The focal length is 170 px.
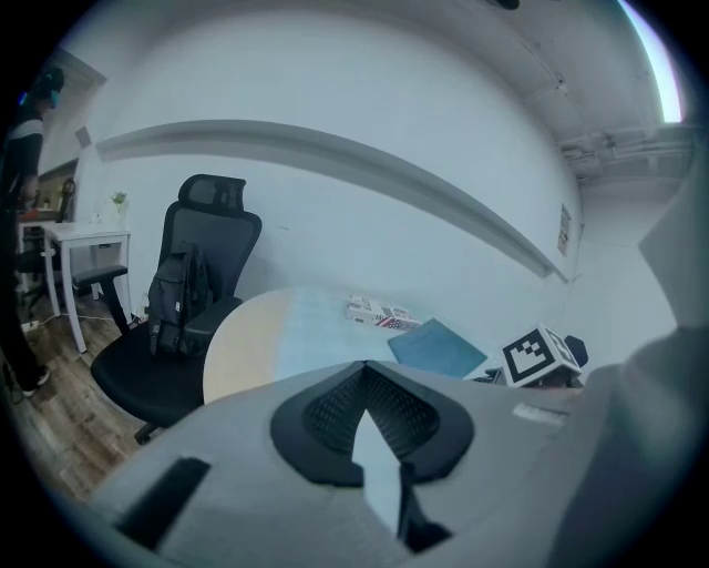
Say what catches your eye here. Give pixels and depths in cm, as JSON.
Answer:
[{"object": "notebook", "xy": [438, 347], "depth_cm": 36.2}]

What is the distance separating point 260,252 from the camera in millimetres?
855

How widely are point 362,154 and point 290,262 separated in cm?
71.5

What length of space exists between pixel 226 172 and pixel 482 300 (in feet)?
6.568

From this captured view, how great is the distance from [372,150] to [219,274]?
0.923 metres

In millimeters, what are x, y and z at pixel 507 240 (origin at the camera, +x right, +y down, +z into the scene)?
(1278, -358, 1120)

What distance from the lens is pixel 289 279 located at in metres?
0.911

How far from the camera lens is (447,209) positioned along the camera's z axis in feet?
3.202

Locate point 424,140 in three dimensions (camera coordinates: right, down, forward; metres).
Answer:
(0.363, -0.770, 0.710)

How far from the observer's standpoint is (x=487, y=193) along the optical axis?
0.836 m

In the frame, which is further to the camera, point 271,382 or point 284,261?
point 284,261

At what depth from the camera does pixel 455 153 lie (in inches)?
29.49

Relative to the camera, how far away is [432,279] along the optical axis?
41.61 inches

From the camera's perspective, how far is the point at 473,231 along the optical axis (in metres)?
1.043

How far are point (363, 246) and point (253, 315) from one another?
2.286ft

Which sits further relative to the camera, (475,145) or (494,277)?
(494,277)

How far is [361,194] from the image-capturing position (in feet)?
2.881

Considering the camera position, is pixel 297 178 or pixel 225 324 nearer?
pixel 225 324
